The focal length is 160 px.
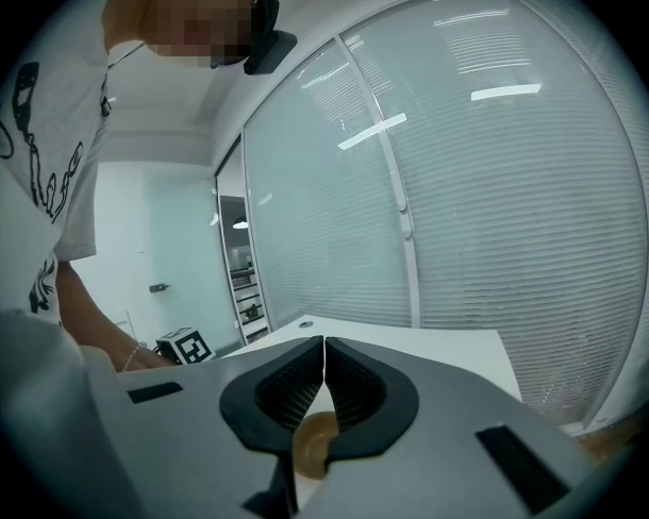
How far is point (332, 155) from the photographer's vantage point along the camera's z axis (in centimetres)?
67.8

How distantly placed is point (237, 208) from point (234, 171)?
0.749 m

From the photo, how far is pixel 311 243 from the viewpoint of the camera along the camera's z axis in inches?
33.20

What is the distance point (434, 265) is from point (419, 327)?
0.774 feet

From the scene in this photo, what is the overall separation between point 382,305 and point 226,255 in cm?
185.7

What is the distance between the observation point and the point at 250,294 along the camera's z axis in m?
2.261

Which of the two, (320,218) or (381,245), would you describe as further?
(320,218)

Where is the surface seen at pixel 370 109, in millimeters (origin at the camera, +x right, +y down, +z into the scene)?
(200, -646, 517)

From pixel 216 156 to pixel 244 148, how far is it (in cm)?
77.8

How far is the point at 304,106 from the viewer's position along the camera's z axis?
2.338 feet

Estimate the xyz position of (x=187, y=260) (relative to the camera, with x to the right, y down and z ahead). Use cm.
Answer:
(-151.3, 1.6, 146.1)

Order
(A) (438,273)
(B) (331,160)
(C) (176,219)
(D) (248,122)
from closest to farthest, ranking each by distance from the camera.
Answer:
(A) (438,273) < (B) (331,160) < (D) (248,122) < (C) (176,219)

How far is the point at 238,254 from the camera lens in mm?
2234

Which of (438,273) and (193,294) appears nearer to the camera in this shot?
(438,273)

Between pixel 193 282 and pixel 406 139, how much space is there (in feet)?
7.082

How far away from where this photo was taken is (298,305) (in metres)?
0.992

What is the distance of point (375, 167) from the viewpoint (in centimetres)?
57.7

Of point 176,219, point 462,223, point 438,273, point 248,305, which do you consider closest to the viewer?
point 462,223

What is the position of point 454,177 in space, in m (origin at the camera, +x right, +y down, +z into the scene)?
(0.434, -0.271, 0.408)

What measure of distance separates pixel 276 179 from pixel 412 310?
3.380 feet

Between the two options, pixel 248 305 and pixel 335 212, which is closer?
pixel 335 212

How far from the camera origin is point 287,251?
3.177 ft

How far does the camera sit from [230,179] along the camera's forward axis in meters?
1.757
